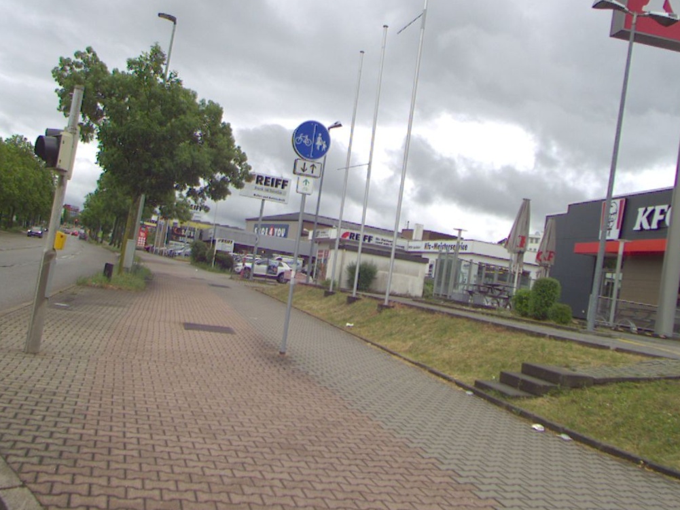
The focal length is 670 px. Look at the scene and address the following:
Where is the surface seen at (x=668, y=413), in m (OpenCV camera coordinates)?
(3.52, 1.65, 7.52)

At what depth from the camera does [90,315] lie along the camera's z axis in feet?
38.7

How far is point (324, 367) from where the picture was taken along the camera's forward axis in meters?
9.52

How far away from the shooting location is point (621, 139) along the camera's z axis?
52.8ft

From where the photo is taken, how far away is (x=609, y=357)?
10.0 m

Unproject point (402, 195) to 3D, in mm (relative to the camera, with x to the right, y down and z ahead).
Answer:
(1602, -1482, 17650)

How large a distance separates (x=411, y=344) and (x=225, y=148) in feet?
55.3

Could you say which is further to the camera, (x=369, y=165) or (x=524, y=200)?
(x=524, y=200)

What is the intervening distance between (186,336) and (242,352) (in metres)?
1.41

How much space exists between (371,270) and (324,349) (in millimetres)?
22778

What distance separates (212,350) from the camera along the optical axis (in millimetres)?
9733

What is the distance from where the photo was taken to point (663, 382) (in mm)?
8586

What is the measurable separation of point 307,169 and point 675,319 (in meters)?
16.3

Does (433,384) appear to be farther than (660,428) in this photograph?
Yes

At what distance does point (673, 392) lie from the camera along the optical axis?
8361mm

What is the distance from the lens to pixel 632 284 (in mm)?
29209

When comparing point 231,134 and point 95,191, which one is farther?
point 95,191

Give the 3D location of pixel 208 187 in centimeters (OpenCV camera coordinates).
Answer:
(-669, -327, 3355)

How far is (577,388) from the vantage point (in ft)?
27.6

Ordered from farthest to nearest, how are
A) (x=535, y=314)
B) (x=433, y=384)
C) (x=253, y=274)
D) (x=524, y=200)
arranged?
(x=253, y=274) > (x=524, y=200) > (x=535, y=314) > (x=433, y=384)

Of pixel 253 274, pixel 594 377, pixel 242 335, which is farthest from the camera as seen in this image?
pixel 253 274

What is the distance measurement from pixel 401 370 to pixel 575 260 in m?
26.1

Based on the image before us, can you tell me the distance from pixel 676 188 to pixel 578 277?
24.2 ft
